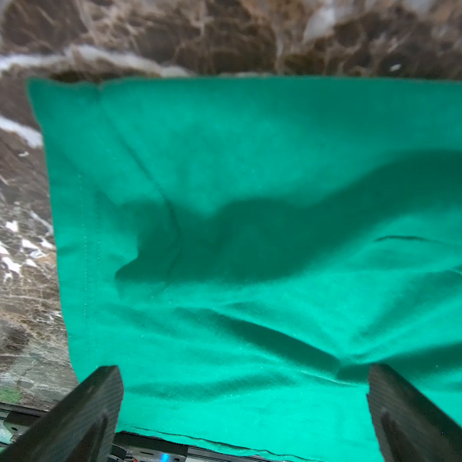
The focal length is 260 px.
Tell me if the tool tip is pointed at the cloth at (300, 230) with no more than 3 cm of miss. no
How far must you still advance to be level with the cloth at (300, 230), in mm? I'd say 27 mm.
